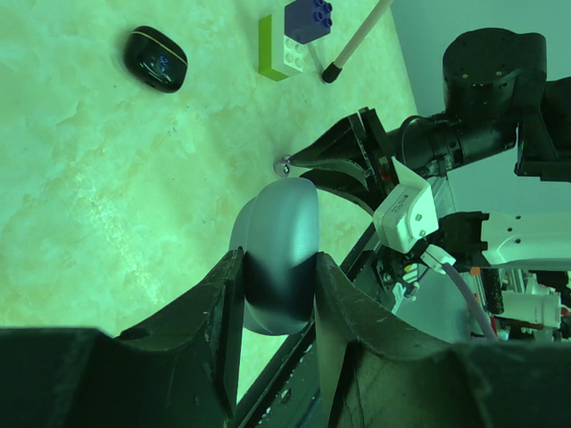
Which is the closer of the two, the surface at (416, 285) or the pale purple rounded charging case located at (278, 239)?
the pale purple rounded charging case located at (278, 239)

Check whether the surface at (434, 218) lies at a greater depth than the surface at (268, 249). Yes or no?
yes

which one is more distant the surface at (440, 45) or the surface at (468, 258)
the surface at (440, 45)

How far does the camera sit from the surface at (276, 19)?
16.6 inches

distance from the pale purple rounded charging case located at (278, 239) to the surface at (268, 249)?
0.2 inches

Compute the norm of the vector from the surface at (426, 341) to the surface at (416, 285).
27.3 inches

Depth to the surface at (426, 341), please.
2.9 inches

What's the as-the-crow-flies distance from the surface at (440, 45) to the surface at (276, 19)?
18.7 inches

